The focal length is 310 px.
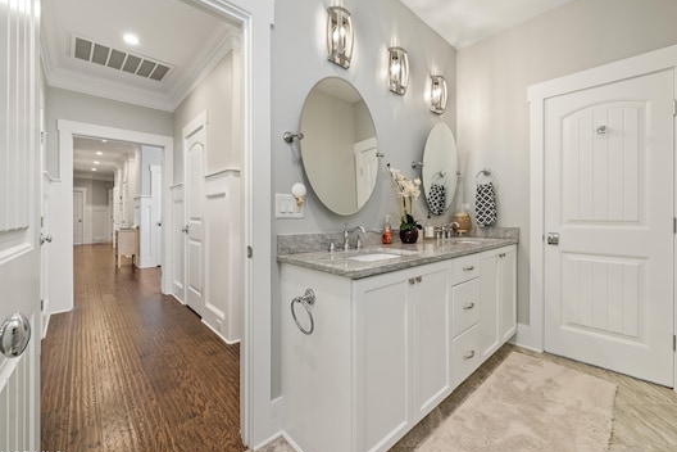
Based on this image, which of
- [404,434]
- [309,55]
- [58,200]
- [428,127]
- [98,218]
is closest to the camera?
[404,434]

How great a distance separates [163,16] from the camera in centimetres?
246

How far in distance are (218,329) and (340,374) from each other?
6.59 ft

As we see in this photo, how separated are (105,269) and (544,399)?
710cm

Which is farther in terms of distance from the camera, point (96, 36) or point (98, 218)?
point (98, 218)

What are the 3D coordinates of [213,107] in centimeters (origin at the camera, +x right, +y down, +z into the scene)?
(-118, -115, 295)

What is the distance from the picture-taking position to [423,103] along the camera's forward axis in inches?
98.6

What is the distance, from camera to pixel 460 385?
1.96m

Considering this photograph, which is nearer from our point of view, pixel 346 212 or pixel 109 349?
pixel 346 212

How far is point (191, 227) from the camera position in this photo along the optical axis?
3.58 m

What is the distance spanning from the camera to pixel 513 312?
2.43m

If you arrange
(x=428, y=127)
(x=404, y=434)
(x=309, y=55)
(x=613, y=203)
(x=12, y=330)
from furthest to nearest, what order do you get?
(x=428, y=127) > (x=613, y=203) > (x=309, y=55) > (x=404, y=434) > (x=12, y=330)

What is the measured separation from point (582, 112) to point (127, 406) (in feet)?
11.7

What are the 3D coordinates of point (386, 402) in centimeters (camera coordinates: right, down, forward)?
(22, 75, 134)

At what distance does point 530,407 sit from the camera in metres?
1.72

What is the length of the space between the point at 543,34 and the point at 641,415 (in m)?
2.69

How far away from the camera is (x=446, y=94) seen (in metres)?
2.65

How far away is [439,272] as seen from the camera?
1.59 metres

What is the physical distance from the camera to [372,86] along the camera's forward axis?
208 cm

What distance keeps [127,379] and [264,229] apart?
1.56 metres

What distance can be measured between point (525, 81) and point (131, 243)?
7042 millimetres

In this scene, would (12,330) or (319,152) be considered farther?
(319,152)

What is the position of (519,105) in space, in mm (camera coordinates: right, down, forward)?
(1546, -1022, 2419)
